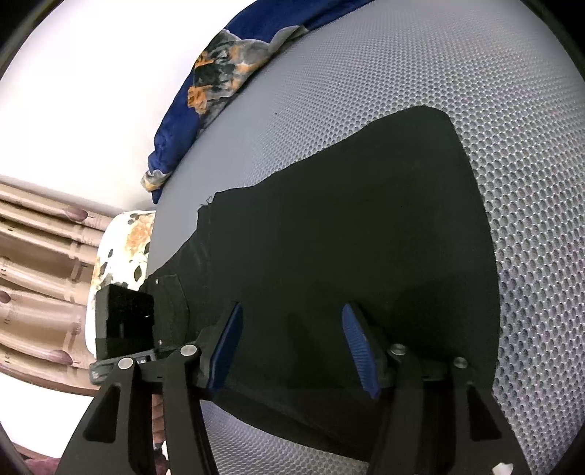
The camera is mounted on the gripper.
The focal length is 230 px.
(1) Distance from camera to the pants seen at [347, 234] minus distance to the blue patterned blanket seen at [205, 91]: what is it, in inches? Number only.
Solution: -8.5
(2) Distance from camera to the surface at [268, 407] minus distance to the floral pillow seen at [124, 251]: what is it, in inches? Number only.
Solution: -19.6
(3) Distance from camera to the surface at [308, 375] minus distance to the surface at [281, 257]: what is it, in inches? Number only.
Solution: -1.6
